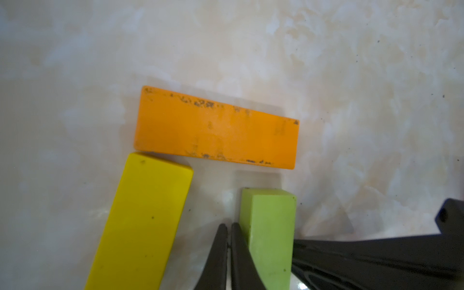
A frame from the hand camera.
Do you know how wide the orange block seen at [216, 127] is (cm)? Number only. 2.7
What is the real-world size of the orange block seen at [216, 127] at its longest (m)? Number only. 0.085
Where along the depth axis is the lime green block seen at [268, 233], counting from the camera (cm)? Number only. 8.5
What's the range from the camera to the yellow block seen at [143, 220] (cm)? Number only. 7.3
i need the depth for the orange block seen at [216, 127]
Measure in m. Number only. 0.083
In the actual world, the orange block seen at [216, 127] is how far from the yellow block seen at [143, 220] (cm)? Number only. 5.2
